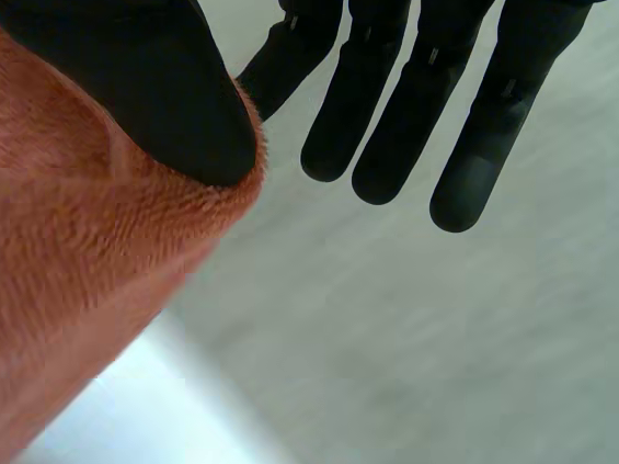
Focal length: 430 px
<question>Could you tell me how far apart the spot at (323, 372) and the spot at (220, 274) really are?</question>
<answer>Roughly 18.1 centimetres.</answer>
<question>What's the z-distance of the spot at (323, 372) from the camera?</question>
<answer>Roughly 54.8 centimetres.</answer>
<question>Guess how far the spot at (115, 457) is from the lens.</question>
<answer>Roughly 34.2 centimetres.</answer>
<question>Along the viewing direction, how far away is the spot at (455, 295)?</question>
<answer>Roughly 52.1 centimetres.</answer>
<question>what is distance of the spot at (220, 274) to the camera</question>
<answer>Roughly 56.9 centimetres.</answer>
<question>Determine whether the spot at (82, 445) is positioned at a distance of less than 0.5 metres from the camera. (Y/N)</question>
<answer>Y.</answer>
